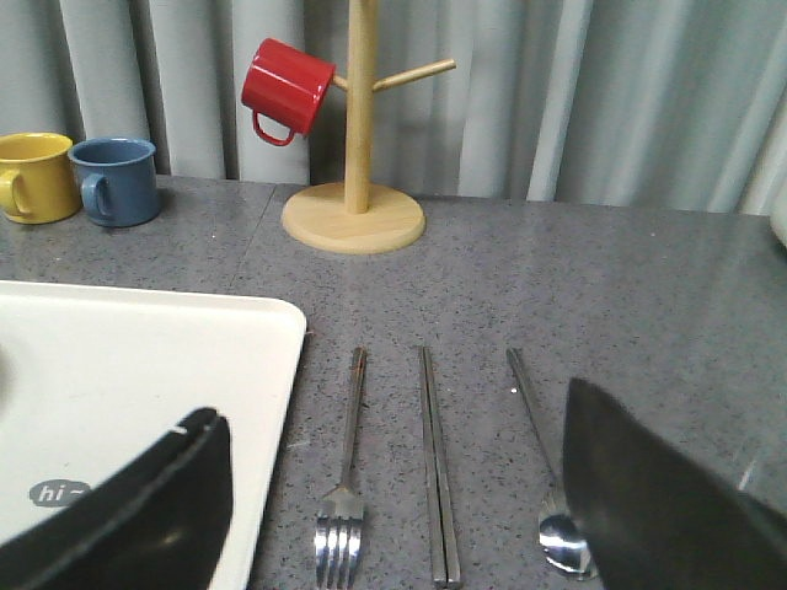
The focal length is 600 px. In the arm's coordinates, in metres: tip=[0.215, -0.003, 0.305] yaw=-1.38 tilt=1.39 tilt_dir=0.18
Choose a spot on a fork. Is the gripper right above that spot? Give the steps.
Fork: pixel (346, 491)
Going straight down, the gripper lands: below the picture
Error right in the picture ~ -0.026 m
Error up in the picture ~ 0.152 m
Picture right, in the arm's axes = (cos(yaw), sin(yaw)) = (cos(-1.38), sin(-1.38)) = (0.190, -0.982)
Picture up, in the arm's axes = (-sin(yaw), cos(yaw)) = (0.982, 0.190)
Move = error right * picture right + error up * picture up = -0.026 * (0.190, -0.982) + 0.152 * (0.982, 0.190) = (0.144, 0.054) m
New position = tip + move = (0.215, -0.003) + (0.144, 0.054) = (0.359, 0.051) m
Length of the move = sqrt(0.144**2 + 0.054**2) = 0.154 m
Lined up (within 0.02 m)? 0.154 >= 0.02, so no
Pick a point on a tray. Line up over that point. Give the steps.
Tray: pixel (148, 369)
Going straight down, the gripper lands: below the picture
Error right in the picture ~ -0.167 m
Error up in the picture ~ 0.245 m
Picture right, in the arm's axes = (cos(yaw), sin(yaw)) = (cos(-1.38), sin(-1.38)) = (0.190, -0.982)
Picture up, in the arm's axes = (-sin(yaw), cos(yaw)) = (0.982, 0.190)
Move = error right * picture right + error up * picture up = -0.167 * (0.190, -0.982) + 0.245 * (0.982, 0.190) = (0.209, 0.211) m
New position = tip + move = (0.215, -0.003) + (0.209, 0.211) = (0.424, 0.208) m
Length of the move = sqrt(0.209**2 + 0.211**2) = 0.297 m
Lined up before moving (within 0.02 m)? 0.297 >= 0.02, so no
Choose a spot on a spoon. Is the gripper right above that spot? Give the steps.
Spoon: pixel (565, 542)
Going straight down, the gripper lands: below the picture
Error right in the picture ~ 0.092 m
Error up in the picture ~ 0.125 m
Picture right, in the arm's axes = (cos(yaw), sin(yaw)) = (cos(-1.38), sin(-1.38)) = (0.190, -0.982)
Picture up, in the arm's axes = (-sin(yaw), cos(yaw)) = (0.982, 0.190)
Move = error right * picture right + error up * picture up = 0.092 * (0.190, -0.982) + 0.125 * (0.982, 0.190) = (0.140, -0.067) m
New position = tip + move = (0.215, -0.003) + (0.140, -0.067) = (0.355, -0.070) m
Length of the move = sqrt(0.140**2 + (-0.067)**2) = 0.155 m
Lined up (within 0.02 m)? 0.155 >= 0.02, so no
